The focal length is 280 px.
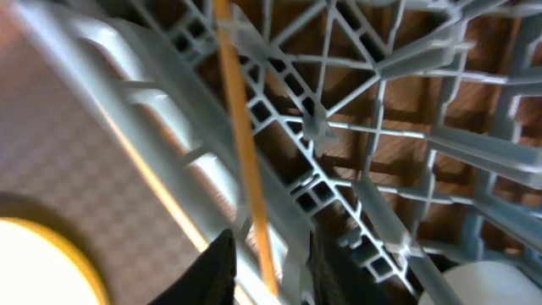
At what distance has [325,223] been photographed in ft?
0.625

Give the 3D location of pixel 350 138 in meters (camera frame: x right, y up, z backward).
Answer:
(0.055, 0.008, -0.185)

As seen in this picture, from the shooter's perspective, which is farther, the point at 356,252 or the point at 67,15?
the point at 356,252

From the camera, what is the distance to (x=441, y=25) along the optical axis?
0.156 meters

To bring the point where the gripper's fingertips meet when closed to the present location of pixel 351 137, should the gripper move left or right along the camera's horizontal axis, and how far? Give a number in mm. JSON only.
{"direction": "right", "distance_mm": 56}

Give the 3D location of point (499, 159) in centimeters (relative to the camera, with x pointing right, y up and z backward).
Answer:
(8.9, -0.3, -10.5)

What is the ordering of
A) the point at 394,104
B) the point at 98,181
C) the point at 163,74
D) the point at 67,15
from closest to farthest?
the point at 67,15, the point at 163,74, the point at 394,104, the point at 98,181

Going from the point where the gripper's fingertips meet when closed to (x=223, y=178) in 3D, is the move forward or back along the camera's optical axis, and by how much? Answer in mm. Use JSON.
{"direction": "forward", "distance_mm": 45}

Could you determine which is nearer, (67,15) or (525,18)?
(67,15)

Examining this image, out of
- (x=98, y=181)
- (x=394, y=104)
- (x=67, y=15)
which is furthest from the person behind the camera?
(x=98, y=181)

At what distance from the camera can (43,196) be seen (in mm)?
226

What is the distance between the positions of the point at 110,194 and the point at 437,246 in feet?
0.796

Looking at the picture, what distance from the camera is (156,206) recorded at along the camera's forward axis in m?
0.214

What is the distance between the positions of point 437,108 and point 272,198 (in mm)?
111

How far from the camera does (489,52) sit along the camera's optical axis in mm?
160

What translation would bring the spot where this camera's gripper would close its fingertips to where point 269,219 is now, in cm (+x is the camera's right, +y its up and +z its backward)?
(0.1, 0.0, -4.7)

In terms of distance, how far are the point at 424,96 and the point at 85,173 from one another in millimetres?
255

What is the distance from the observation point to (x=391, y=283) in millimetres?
192

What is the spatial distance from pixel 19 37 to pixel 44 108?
0.172 feet

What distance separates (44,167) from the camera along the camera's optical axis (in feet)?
0.724

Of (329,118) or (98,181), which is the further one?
(98,181)

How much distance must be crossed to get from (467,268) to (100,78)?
216mm

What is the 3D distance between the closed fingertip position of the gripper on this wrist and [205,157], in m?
0.059

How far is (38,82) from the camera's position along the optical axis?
0.207 m

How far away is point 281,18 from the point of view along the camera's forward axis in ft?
0.564

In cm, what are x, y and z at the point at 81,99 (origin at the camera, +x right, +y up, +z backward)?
(-14.1, 3.9, -20.5)

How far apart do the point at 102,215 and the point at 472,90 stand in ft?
0.925
